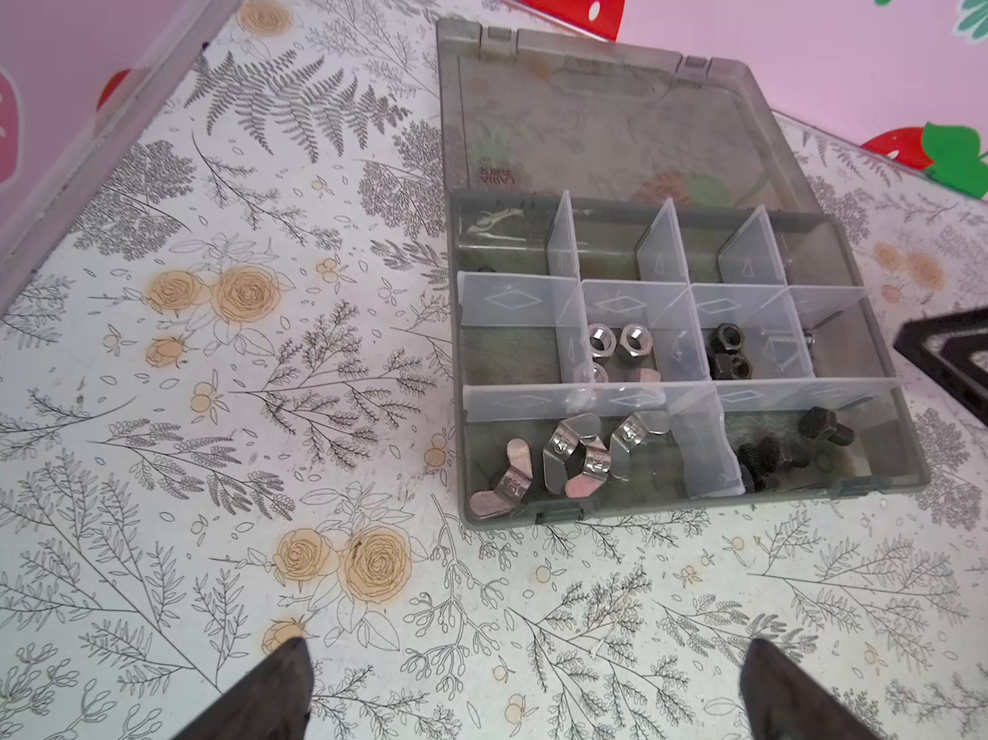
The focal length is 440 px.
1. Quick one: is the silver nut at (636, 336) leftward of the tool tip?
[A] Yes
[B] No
[B] No
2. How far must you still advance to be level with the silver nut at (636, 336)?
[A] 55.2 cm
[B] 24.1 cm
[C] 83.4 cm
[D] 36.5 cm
[B] 24.1 cm
